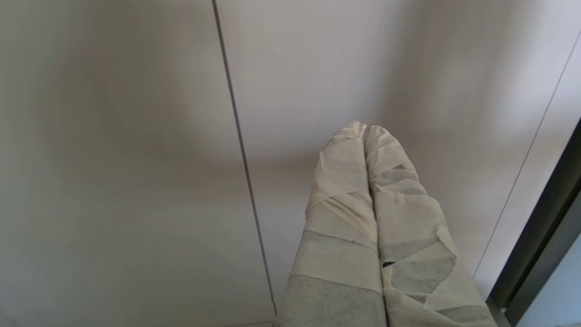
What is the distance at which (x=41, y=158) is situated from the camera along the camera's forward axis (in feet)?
1.987

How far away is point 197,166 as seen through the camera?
650 mm

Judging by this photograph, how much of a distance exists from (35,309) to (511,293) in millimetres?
1043

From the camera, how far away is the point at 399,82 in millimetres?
575

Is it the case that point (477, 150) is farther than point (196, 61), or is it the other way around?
point (477, 150)

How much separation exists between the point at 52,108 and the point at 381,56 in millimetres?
407

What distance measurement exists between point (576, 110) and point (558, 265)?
1.159 feet

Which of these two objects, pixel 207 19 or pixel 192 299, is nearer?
pixel 207 19

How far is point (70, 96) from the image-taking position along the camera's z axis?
0.542 meters

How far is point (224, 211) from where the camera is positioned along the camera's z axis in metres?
0.731

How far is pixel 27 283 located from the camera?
808 mm

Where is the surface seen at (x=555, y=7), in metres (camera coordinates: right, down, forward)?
(0.329, -0.194, 0.514)

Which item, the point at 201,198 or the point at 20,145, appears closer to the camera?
the point at 20,145

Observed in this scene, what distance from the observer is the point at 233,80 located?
55.0 centimetres

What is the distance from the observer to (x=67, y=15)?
0.471 meters

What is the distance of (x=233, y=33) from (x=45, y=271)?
1.859 ft

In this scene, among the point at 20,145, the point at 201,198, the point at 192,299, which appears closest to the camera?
the point at 20,145

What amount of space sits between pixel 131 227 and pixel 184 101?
27.5 centimetres

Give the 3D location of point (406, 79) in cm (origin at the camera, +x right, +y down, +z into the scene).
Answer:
(15.5, -11.3, 57.2)

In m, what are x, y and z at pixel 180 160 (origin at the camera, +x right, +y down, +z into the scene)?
(-0.154, -0.004, 0.637)

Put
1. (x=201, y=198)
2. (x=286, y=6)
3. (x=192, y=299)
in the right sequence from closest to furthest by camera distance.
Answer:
(x=286, y=6), (x=201, y=198), (x=192, y=299)

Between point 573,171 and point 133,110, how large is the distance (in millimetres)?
726

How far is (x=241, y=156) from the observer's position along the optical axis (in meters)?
0.644
